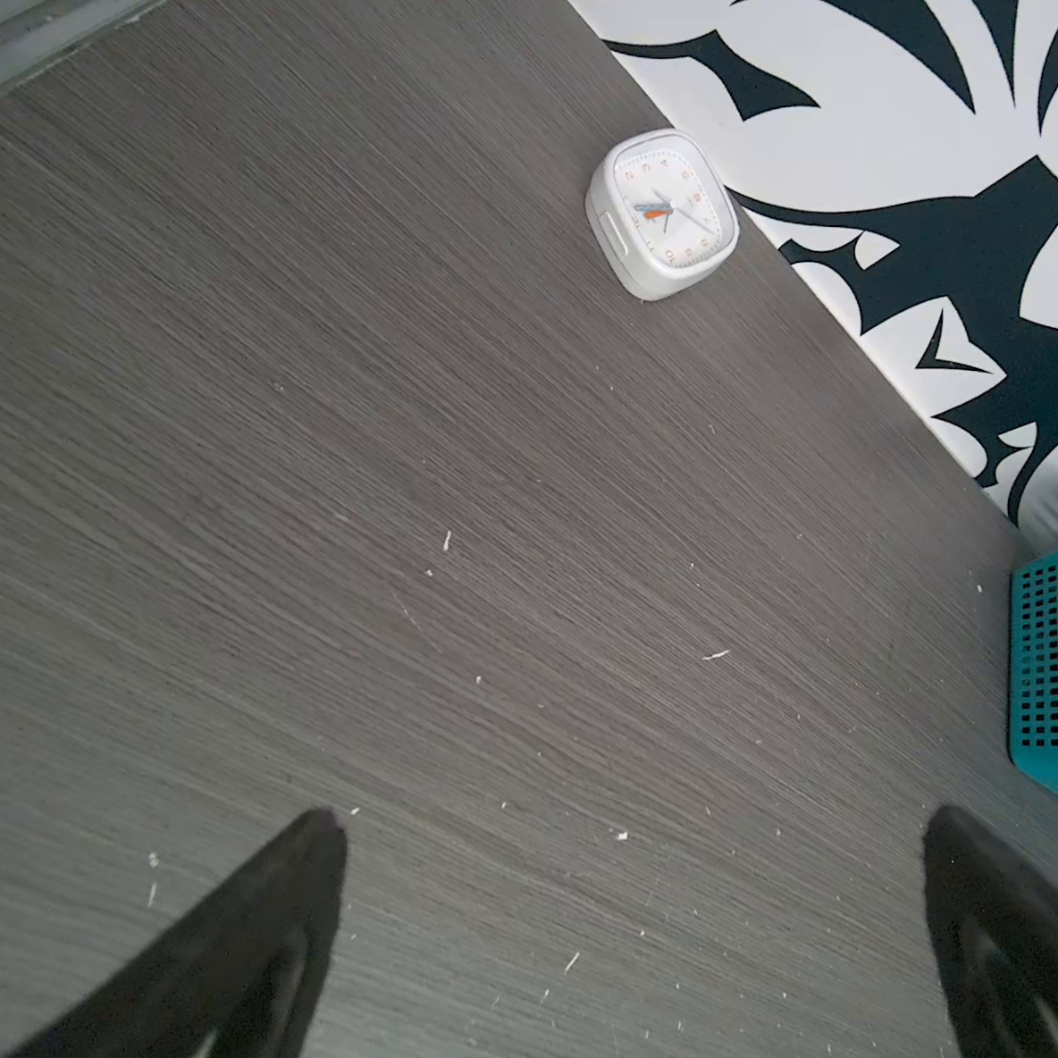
Measured across, the small white square clock comes to 9.4 cm.
